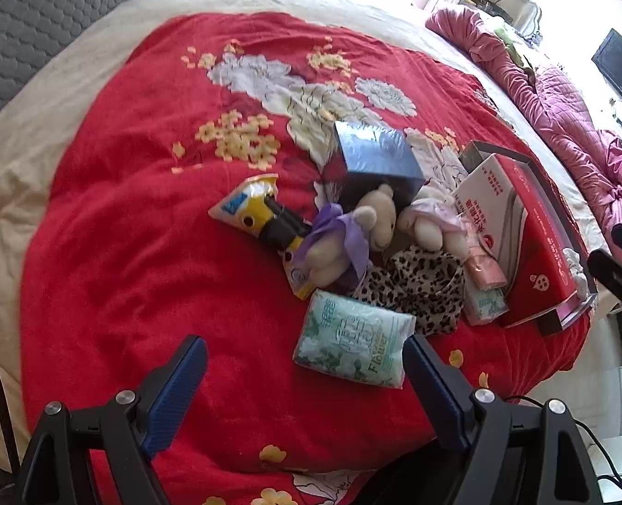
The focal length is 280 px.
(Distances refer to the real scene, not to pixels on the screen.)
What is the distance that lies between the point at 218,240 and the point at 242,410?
130mm

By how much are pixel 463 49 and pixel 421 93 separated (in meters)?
0.78

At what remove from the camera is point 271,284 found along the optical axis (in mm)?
220

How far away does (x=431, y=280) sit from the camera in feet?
0.71

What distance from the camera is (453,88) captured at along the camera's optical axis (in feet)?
1.64

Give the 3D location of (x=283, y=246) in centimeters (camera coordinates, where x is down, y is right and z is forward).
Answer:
(-0.4, -2.1, 20.9)

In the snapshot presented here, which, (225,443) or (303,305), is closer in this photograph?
(225,443)

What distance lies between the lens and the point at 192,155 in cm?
26.4

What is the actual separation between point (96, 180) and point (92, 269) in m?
0.10

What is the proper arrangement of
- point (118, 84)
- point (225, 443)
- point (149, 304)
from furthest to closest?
point (118, 84)
point (149, 304)
point (225, 443)

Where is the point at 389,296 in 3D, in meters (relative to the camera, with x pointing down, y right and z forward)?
(0.035, 0.063, 0.219)

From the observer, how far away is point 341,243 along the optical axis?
0.19 metres

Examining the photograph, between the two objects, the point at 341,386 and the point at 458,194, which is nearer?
the point at 341,386

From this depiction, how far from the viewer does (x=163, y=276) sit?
192 millimetres

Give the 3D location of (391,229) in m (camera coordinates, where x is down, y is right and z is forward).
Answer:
(-0.020, 0.066, 0.227)

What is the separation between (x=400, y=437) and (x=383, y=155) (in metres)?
0.24

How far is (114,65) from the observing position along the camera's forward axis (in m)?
0.31

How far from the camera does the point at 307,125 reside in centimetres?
32.0

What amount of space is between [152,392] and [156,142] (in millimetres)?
263

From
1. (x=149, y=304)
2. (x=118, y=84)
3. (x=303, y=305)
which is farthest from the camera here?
(x=118, y=84)

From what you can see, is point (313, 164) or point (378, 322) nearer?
point (378, 322)

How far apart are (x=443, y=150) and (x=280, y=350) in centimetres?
35.3

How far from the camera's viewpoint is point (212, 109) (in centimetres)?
29.9
